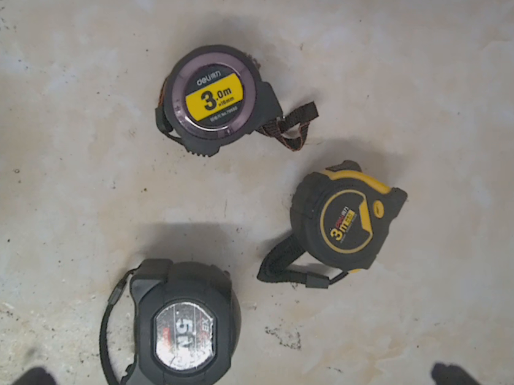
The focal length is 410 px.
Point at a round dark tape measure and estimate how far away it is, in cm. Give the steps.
Position in the image: (216, 103)
Endpoints: (204, 155), (259, 76)
Size in pixels = sqrt((259 - 204)**2 + (155 - 76)**2) = 96 px
Actual size ~ 5.5 cm
Depth = focal length * actual size / size in pixels = 410 * 5.5 / 96 = 23.5 cm
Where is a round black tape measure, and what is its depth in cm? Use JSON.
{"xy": [183, 297], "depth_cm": 24.2}
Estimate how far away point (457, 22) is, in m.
0.300
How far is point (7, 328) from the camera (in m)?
0.267
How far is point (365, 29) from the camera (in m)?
0.291
